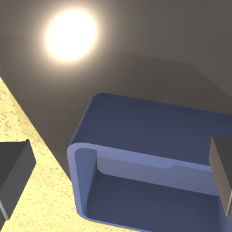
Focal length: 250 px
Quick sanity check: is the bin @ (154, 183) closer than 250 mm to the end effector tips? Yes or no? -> Yes.
